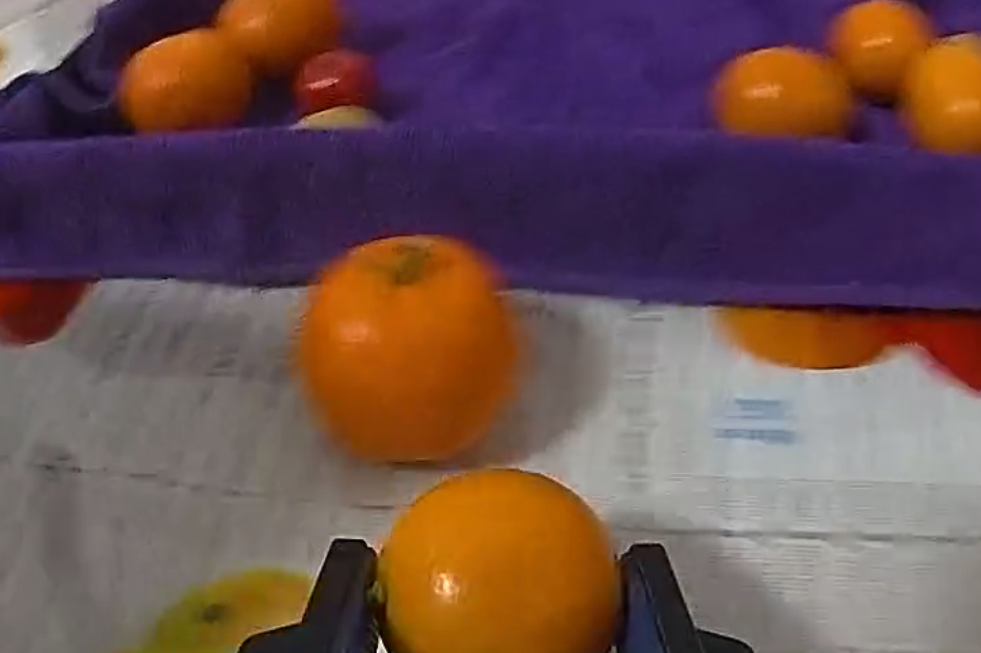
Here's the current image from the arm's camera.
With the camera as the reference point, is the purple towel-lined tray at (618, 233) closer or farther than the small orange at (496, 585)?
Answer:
farther
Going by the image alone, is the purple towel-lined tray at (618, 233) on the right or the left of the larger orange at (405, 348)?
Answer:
right
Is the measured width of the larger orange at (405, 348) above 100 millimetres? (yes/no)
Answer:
no
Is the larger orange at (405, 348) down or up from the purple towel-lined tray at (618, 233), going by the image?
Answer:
down
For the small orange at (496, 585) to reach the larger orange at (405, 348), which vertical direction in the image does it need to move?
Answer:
up
